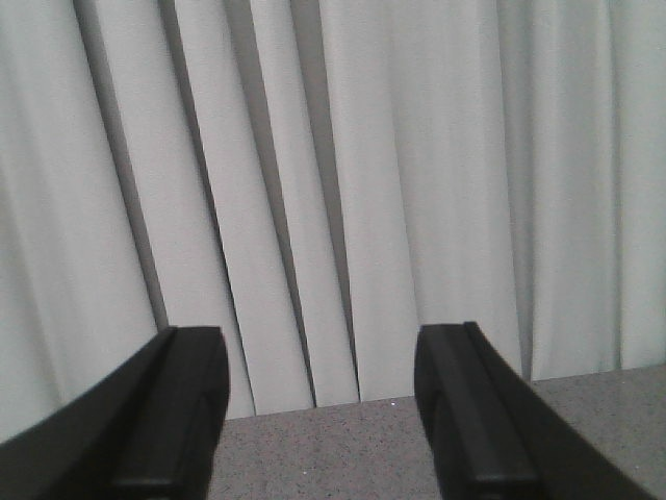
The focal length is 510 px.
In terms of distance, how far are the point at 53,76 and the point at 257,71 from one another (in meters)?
0.23

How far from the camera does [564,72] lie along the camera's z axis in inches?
23.88

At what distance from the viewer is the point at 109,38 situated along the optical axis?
1.928ft

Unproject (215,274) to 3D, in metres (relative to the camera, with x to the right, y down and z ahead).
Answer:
(-0.132, 0.058, 0.646)

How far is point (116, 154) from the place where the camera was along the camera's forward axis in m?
0.65

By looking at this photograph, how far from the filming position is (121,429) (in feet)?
0.25

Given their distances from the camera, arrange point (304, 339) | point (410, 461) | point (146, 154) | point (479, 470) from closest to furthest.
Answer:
point (479, 470), point (410, 461), point (146, 154), point (304, 339)

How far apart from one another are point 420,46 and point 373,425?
46.9 cm

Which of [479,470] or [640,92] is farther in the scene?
[640,92]

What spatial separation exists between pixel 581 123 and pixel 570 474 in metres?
0.65

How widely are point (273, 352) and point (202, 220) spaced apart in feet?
0.64

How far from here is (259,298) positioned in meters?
0.65

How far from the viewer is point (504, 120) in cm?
63.0

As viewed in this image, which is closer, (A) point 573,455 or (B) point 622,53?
(A) point 573,455

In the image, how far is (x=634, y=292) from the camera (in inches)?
26.63

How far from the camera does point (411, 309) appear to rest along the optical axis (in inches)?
26.56

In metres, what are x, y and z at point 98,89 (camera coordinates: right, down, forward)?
(-0.269, -0.168, 0.626)

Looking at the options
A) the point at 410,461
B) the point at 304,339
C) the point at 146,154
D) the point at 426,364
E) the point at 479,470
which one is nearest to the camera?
the point at 479,470

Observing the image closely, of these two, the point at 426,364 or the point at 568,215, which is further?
the point at 568,215

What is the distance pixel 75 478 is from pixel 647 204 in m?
0.73

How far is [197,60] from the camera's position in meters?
0.59

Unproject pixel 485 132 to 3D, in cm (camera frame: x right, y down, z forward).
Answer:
(19.5, -11.3, 61.3)

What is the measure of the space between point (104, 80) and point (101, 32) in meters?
0.05
